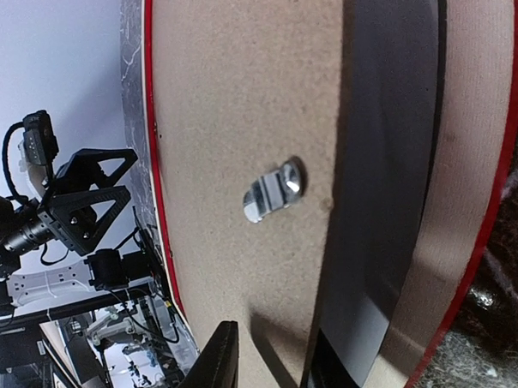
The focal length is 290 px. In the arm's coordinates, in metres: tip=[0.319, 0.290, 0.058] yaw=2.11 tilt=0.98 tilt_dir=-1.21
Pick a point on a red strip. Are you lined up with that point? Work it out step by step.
Red strip: pixel (515, 99)
Spot straight below the gripper: (269, 331)
Gap right in the image ≈ 0.050 m
Gap up in the image ≈ 0.081 m
Image right, in the arm's axes = (cos(yaw), sin(yaw)) = (cos(2.11), sin(2.11)) = (-0.513, 0.858)
Image up, in the arm's axes = (-sin(yaw), cos(yaw)) = (-0.858, -0.513)
Move = gap right × image right + gap up × image up = 0.050 × (-0.513, 0.858) + 0.081 × (-0.858, -0.513) = (-0.095, 0.001) m
Goal = tip + move = (0.319, 0.290) + (-0.095, 0.001) = (0.224, 0.291) m
Distance to move = √((-0.095)² + 0.001²) = 0.095 m
Lined up (within 0.02 m)? 0.095 ≥ 0.02, so no
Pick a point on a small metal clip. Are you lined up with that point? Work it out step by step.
Small metal clip: pixel (279, 188)
Spot straight below the gripper: (269, 331)
Gap right in the image ≈ 0.006 m
Gap up in the image ≈ 0.056 m
Image right, in the arm's axes = (cos(yaw), sin(yaw)) = (cos(2.11), sin(2.11)) = (-0.513, 0.858)
Image up, in the arm's axes = (-sin(yaw), cos(yaw)) = (-0.858, -0.513)
Move = gap right × image right + gap up × image up = 0.006 × (-0.513, 0.858) + 0.056 × (-0.858, -0.513) = (-0.051, -0.024) m
Goal = tip + move = (0.319, 0.290) + (-0.051, -0.024) = (0.268, 0.266) m
Distance to move = √((-0.051)² + (-0.024)²) = 0.056 m
Lined up (within 0.02 m)? 0.056 ≥ 0.02, so no
